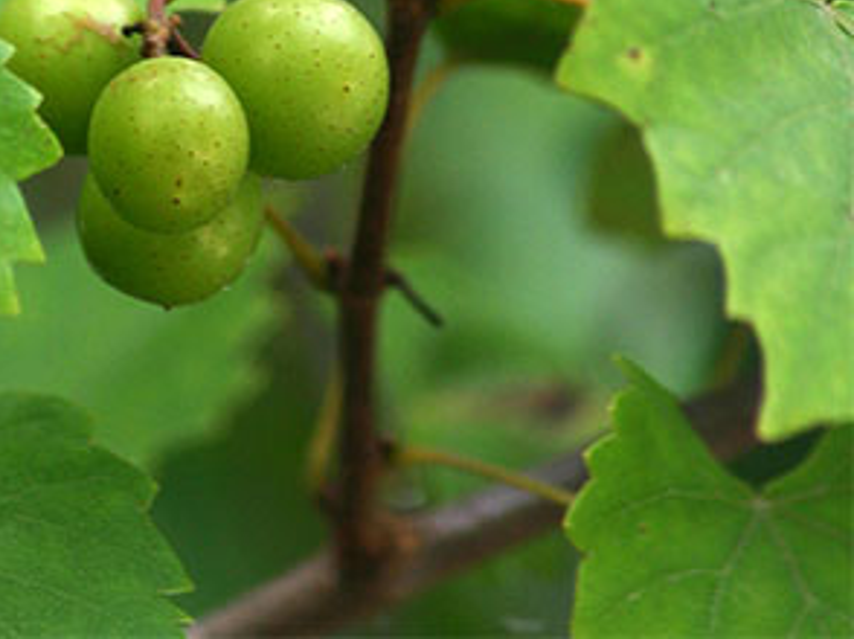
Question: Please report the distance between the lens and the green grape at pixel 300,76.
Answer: 27.6 centimetres

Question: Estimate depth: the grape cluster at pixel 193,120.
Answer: 26.6 centimetres

